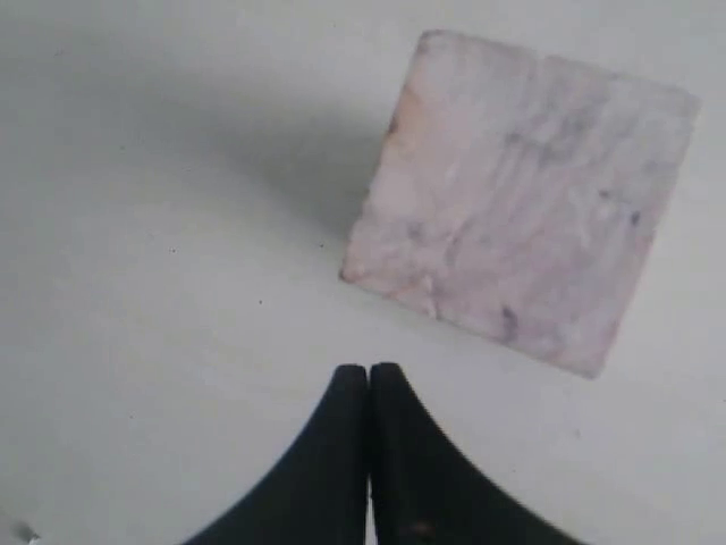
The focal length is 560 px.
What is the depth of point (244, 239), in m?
0.344
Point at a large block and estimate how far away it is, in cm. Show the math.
Pixel: (528, 170)
Endpoints: (469, 329), (565, 59)
Span in the image = sqrt((565 - 469)^2 + (329 - 59)^2) = 287 px
True span ≈ 3.9 cm
Depth = focal length * true span / span in the image = 560 * 3.9 / 287 = 7.6 cm
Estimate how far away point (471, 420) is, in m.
0.297
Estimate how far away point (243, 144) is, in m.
0.349
